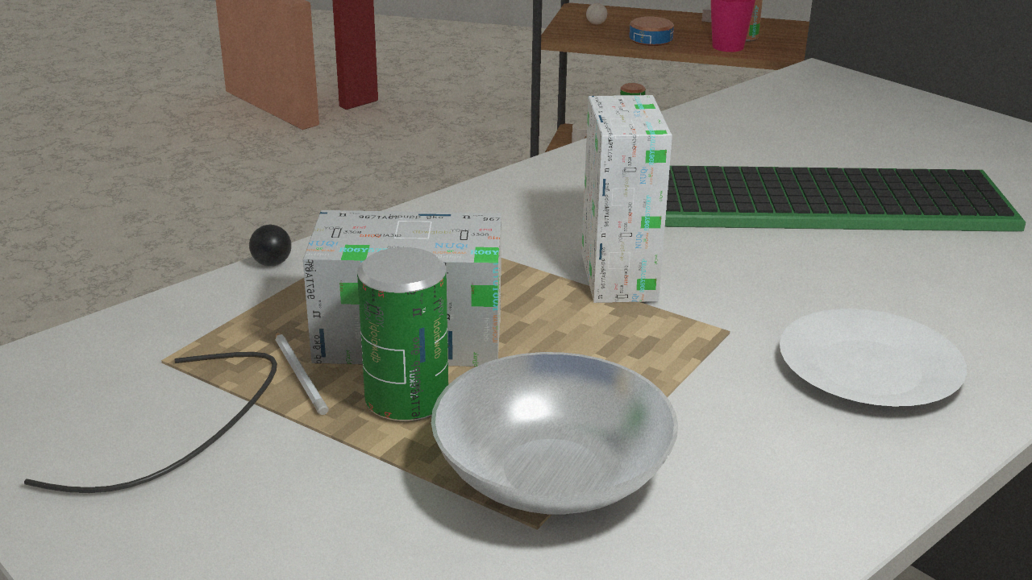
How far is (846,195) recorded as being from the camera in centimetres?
126.8

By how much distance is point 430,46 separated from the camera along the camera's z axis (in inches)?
161.73

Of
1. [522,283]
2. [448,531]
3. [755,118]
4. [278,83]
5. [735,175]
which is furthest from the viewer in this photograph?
[278,83]

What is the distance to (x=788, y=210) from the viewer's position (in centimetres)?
123.4

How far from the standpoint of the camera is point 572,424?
91.5 centimetres

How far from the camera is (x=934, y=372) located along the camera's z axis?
98.7cm

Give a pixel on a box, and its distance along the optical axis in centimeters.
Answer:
[625, 197], 104.2 centimeters

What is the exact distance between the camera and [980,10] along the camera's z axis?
59.27 inches

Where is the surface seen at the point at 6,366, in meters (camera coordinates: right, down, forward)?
(-0.421, 0.064, 0.995)

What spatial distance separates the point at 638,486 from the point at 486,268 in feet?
0.767

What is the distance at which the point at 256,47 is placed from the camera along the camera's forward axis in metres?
3.467

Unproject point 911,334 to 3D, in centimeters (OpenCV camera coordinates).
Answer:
(33.9, 3.8, 103.3)

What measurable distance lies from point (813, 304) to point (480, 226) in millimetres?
324

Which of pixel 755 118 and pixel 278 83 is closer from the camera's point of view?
pixel 755 118

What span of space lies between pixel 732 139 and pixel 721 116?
7.7cm

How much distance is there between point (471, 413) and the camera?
0.897 m

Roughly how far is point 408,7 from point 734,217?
11.000 ft

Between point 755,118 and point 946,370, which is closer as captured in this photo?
point 946,370
